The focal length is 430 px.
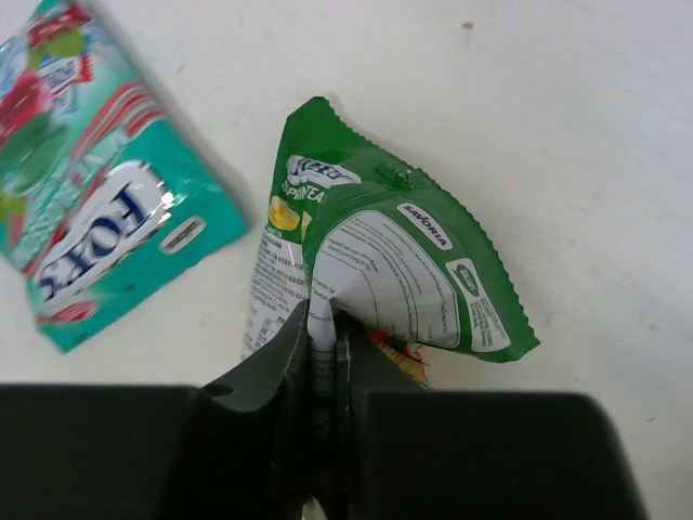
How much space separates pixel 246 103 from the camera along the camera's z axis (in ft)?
0.667

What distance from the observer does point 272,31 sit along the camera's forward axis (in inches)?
7.85

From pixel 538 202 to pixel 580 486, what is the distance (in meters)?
0.159

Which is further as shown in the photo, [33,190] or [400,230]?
[33,190]

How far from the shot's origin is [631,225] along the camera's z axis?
162 millimetres

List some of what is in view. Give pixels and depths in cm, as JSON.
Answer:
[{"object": "green pouch", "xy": [401, 265], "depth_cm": 12.3}]

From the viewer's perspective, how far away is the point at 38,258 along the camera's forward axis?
0.696 feet

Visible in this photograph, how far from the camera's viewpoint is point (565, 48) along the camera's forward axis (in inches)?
6.56

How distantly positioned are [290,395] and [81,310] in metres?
0.179

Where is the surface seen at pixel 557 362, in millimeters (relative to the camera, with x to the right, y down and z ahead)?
(84, 39, 169)

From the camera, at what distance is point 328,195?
146 millimetres

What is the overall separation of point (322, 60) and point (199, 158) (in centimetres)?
7.6

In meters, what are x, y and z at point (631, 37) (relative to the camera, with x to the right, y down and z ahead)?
(0.109, -0.088, 0.161)

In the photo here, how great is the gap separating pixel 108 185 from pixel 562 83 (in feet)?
0.656

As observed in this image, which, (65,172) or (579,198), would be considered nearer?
(579,198)

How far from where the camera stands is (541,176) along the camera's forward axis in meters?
0.170

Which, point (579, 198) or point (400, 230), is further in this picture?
point (579, 198)

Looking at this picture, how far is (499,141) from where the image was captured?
0.174 meters
